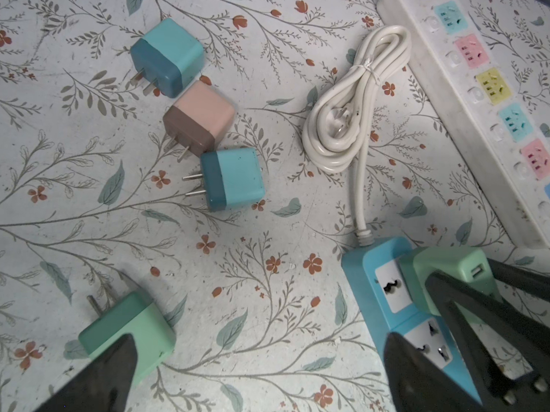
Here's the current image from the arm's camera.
[request] Quick one: is the mint-green USB charger plug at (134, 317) farther from the lens than the white power strip at (537, 201), or closer?
[reply] closer
[request] Relative to the blue power strip at (371, 269), tell me if the mint-green USB charger plug is right or left in the image.
[reply] left
[request] If the robot picked up the mint-green USB charger plug, would it need to carry it left or right to reach the white power strip at (537, 201)?
[reply] right
[request] From the blue power strip at (371, 269), is the white power strip at (537, 201) down or up in the frame?
[reply] up
